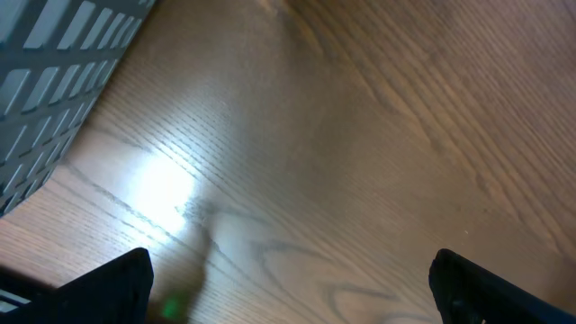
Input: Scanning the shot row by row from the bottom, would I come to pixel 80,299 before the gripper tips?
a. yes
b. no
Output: a.
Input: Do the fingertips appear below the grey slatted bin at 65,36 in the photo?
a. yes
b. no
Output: a.
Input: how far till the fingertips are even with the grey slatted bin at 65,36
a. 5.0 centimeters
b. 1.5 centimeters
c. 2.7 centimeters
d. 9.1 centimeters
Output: d.
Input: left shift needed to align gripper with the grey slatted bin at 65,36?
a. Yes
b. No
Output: a.
